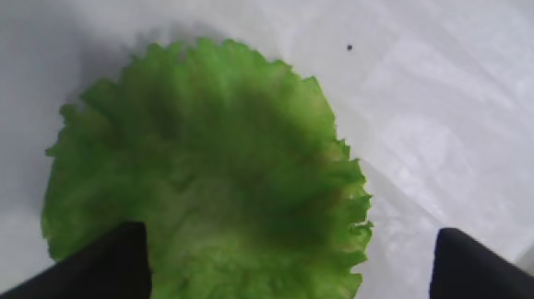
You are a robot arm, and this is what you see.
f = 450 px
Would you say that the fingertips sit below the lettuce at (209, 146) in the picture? Yes.
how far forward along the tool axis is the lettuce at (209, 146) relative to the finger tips About 1.7 inches.
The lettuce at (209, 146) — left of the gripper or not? Yes.
